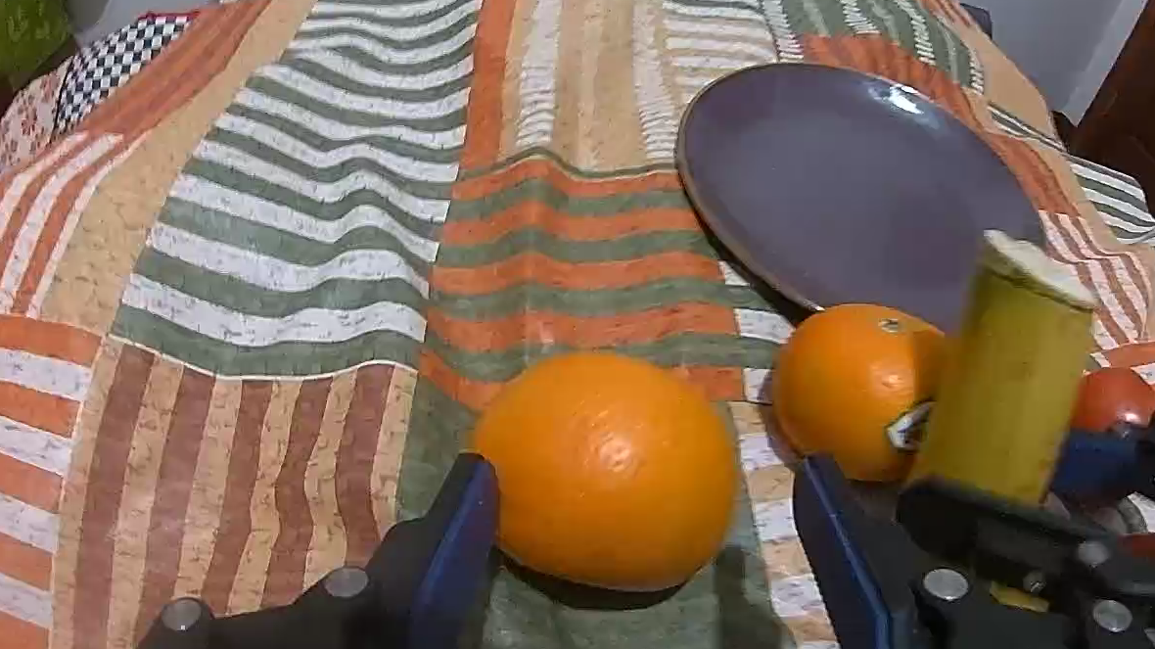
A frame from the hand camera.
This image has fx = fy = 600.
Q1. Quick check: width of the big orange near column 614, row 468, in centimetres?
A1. About 6 cm.

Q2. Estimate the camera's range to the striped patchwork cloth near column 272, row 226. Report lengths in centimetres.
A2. The depth is 20 cm.

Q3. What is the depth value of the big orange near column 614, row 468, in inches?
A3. Somewhere near 5 in.

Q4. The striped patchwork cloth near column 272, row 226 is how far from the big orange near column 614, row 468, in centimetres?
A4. Estimated: 17 cm.

